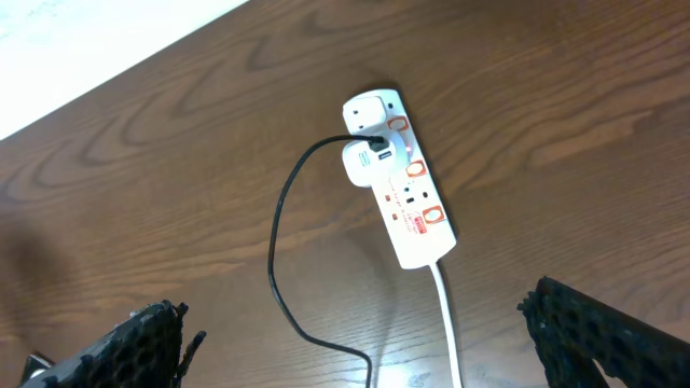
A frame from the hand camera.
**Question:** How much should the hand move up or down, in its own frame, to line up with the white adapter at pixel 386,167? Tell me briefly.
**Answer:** Move the gripper 5.7 centimeters down.

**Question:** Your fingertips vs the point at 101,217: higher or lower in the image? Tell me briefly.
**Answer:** The fingertips are lower in the image.

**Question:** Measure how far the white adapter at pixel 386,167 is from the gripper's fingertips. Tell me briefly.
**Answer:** roughly 28.0 centimeters

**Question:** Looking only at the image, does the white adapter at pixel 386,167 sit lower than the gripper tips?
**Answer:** No.

